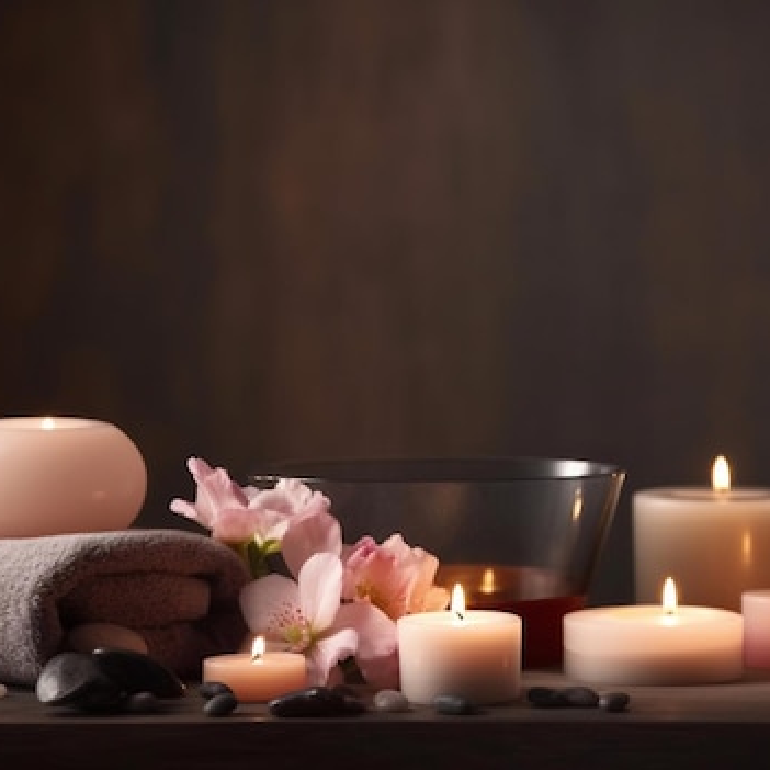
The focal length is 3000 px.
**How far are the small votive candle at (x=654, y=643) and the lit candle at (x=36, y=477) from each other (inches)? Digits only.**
11.5

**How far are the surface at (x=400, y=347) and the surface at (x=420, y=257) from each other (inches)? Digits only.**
2.2

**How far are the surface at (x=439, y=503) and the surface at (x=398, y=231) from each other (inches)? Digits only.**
16.5

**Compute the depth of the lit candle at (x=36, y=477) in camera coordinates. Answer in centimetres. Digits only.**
136.8

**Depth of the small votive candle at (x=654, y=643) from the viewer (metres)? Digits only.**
1.327

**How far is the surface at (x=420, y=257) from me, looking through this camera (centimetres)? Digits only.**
178.5

